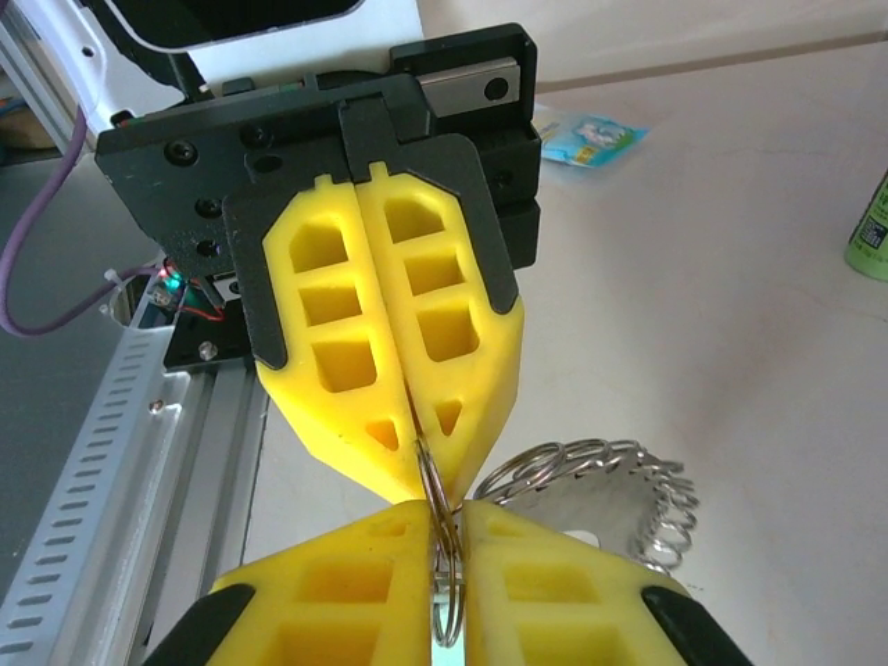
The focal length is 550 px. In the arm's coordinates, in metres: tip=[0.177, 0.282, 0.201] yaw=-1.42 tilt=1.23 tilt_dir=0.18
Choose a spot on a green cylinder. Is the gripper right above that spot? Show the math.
Green cylinder: pixel (867, 246)
Where the gripper would land: below the picture
Gap right in the picture ≈ 0.272 m
Gap up in the picture ≈ 0.257 m
Picture right, in the arm's axes = (cos(yaw), sin(yaw)) = (cos(-1.42), sin(-1.42)) = (0.150, -0.989)
Picture up, in the arm's axes = (-sin(yaw), cos(yaw)) = (0.989, 0.150)
Move = gap right × picture right + gap up × picture up = 0.272 × (0.150, -0.989) + 0.257 × (0.989, 0.150) = (0.295, -0.230) m
Goal = tip + move = (0.177, 0.282) + (0.295, -0.230) = (0.472, 0.052) m
Length of the move = √(0.295² + (-0.230)²) = 0.374 m
Lined up (within 0.02 m)? 0.374 ≥ 0.02, so no
